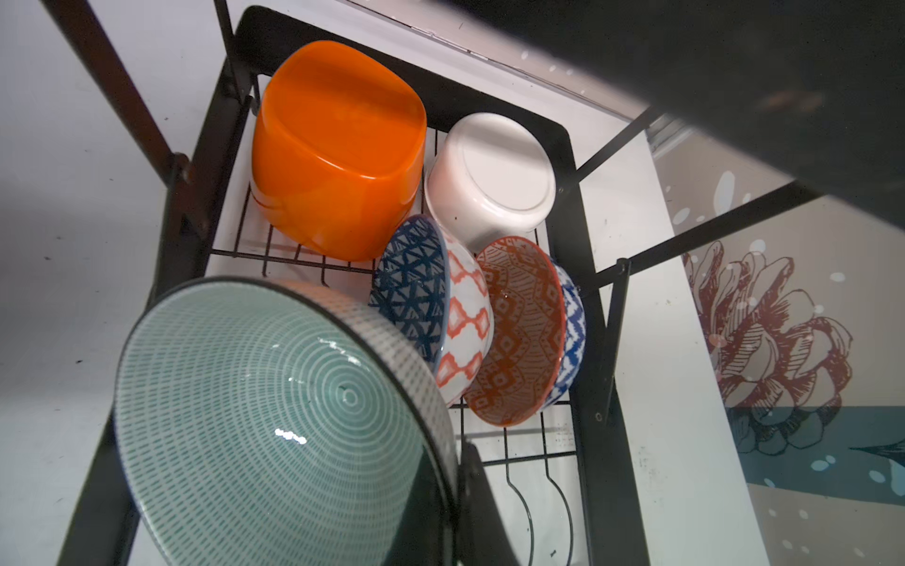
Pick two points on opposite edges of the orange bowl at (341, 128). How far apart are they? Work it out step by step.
True size: about 11.8 cm
Edges: (292, 239), (380, 64)
Size in pixels = sqrt((380 - 292)^2 + (239 - 64)^2) = 196 px
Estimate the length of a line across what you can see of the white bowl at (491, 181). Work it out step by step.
True size: about 9.2 cm
Edges: (444, 145), (539, 223)
Size in pixels = sqrt((539 - 444)^2 + (223 - 145)^2) = 123 px
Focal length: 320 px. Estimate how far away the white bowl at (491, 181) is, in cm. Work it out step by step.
Distance from the camera = focal length * true size / size in pixels = 320 * 9.2 / 123 = 23.9 cm
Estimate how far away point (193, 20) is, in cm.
27.1
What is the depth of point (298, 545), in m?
0.12
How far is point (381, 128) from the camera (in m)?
0.18
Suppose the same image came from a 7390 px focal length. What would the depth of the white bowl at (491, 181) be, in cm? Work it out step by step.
Distance from the camera = focal length * true size / size in pixels = 7390 * 9.2 / 123 = 552.7 cm
